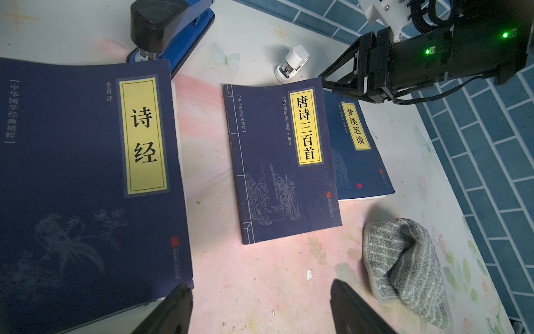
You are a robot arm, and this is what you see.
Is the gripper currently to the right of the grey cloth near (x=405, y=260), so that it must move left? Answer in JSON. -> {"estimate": false}
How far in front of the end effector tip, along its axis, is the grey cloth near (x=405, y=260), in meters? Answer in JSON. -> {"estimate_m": 0.122}
